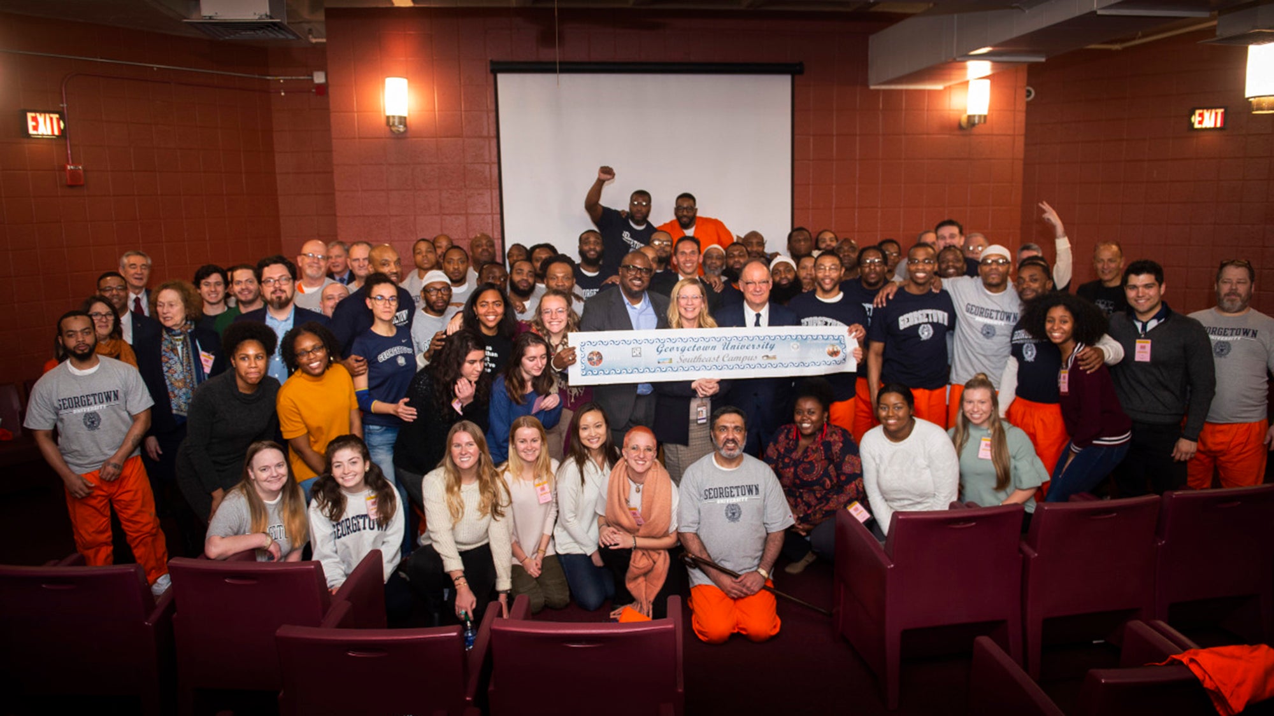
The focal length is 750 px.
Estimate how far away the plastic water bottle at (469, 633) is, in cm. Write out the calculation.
Opposite edges: (465, 610), (470, 650)
True span ≈ 19.0 cm
Span in the image = √((470 - 465)² + (650 - 610)²) = 40 px
Depth = focal length × true span / span in the image = 750 × 19.0 / 40 = 356.2 cm
